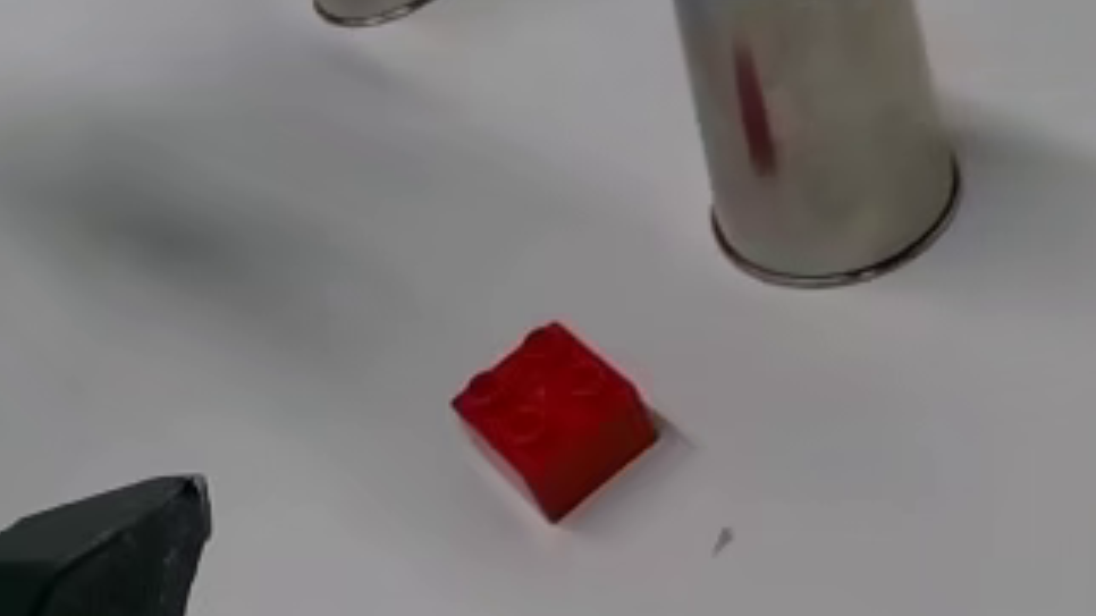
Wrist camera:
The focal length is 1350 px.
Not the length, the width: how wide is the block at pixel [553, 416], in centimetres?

3.1

